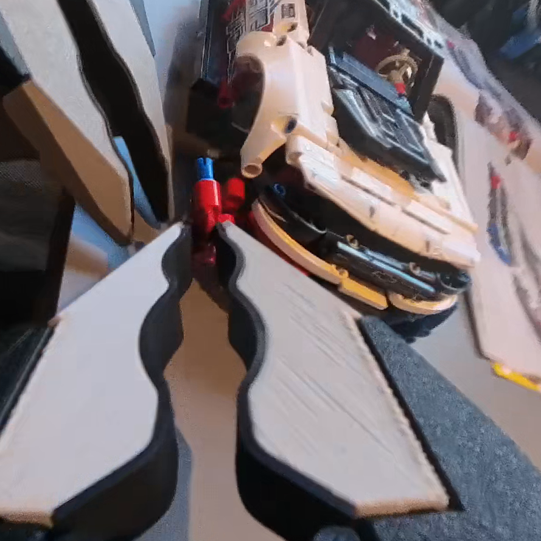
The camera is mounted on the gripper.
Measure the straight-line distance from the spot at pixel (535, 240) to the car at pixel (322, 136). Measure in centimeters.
~36.1cm
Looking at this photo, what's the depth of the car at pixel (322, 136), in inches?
~7.2in
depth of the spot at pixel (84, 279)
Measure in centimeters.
~17.2cm
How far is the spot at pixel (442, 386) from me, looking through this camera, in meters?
~0.087m
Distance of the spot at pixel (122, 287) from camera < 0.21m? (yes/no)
Yes
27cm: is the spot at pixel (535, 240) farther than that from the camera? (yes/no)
Yes
